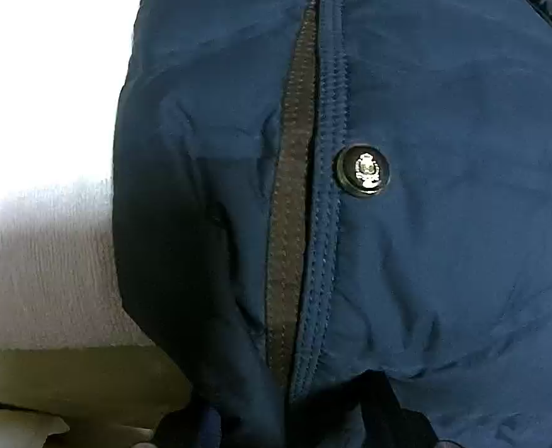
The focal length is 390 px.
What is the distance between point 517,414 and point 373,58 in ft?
0.441

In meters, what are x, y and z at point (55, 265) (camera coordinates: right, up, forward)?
(-0.071, -0.011, 0.109)

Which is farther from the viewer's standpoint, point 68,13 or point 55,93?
point 68,13

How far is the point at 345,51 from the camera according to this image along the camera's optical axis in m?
0.112

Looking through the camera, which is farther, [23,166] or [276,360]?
[23,166]

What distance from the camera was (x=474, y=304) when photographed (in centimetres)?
10.1

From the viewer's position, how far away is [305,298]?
94mm

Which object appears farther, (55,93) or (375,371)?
(55,93)

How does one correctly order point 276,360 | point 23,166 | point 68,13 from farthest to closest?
point 68,13 > point 23,166 > point 276,360

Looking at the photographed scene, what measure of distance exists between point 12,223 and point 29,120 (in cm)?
4.2

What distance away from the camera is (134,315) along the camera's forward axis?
10.4 centimetres

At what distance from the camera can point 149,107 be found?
4.09 inches

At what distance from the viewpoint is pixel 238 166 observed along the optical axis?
0.098m

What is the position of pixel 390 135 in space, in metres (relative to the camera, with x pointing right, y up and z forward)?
(0.031, 0.025, 0.102)

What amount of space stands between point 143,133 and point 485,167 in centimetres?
10.0

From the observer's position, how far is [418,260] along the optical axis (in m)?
0.097

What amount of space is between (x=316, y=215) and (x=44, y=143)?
0.332 feet

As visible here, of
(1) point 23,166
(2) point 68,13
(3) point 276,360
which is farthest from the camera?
(2) point 68,13

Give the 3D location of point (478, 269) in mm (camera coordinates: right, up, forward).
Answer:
(58, -12, 100)

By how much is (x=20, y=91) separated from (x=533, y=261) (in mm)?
202

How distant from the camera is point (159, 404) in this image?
0.365 ft

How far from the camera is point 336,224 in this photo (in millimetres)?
96
